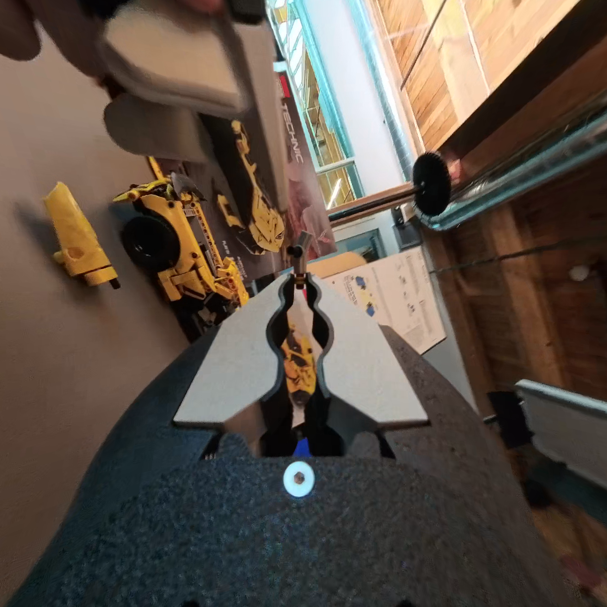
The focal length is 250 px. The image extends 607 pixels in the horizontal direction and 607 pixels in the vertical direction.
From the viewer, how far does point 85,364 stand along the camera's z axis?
0.149 metres

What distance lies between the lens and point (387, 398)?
6.9 cm

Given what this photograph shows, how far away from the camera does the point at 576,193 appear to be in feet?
7.358

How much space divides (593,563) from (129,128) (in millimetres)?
5324

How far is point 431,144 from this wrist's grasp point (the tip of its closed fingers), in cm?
472.0

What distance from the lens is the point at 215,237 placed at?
55.3cm

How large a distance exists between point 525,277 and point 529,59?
2.165m

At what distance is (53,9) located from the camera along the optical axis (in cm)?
9.4

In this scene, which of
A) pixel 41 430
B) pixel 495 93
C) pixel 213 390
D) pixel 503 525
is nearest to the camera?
pixel 503 525

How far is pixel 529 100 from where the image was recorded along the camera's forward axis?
1842mm

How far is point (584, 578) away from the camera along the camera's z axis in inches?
112.38

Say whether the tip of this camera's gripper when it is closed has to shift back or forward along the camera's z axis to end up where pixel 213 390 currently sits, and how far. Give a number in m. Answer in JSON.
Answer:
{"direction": "back", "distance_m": 0.081}

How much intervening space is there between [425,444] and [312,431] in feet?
0.688

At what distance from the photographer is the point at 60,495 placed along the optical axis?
11.5 cm

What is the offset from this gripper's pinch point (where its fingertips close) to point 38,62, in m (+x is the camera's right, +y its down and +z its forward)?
(-0.205, -0.172, 0.045)

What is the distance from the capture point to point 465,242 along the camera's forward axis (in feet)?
12.299

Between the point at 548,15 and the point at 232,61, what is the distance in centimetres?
358.1

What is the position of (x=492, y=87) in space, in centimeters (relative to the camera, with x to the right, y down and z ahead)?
(198.7, -227.6, 267.9)

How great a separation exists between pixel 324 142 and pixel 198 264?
5.101m

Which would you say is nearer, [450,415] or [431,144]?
[450,415]

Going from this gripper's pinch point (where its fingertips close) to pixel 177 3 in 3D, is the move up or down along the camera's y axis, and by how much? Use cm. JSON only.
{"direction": "up", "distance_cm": 8.7}

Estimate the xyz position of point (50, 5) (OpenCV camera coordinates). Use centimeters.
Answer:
(-9.2, -10.9, 9.3)

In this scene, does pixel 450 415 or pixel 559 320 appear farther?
pixel 559 320

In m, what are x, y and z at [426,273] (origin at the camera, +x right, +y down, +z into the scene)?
(0.368, -0.090, 0.759)

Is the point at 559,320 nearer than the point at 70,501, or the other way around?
the point at 70,501

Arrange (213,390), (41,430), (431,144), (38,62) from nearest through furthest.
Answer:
1. (213,390)
2. (41,430)
3. (38,62)
4. (431,144)

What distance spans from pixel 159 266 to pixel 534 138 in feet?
9.143
